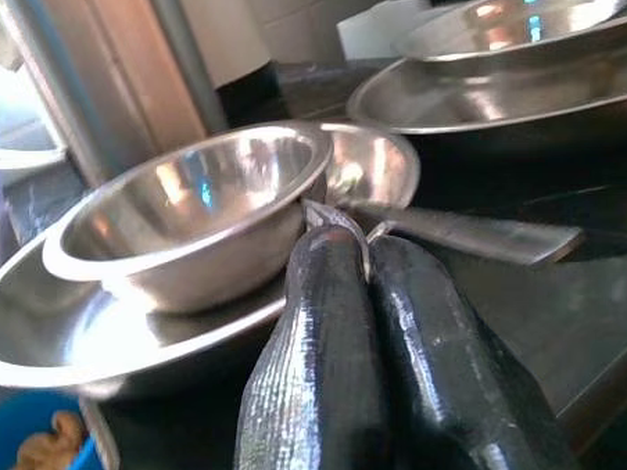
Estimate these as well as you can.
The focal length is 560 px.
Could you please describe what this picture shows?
A dark two-fingered gripper holds a metal utensil near shiny metal bowls and plates on a dark counter.
please estimate depth for the steel plate at [24, 332]
Round it.
about 9 in
Range to the point at [373, 178]? Round it.
about 9 in
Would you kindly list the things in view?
I can see metal bowls and plates, a metal utensil, a dark gripper, a dark counter and a blue container.
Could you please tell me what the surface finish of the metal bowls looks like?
They have a smooth, shiny finish with bright reflections.
Give me the depth of the surface at [398, 341]. Round it.
about 3 in
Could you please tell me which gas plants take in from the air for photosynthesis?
Plants take in carbon dioxide for photosynthesis.
What's the camera depth reading for the steel bowl at [190, 208]? Round it.
about 10 in
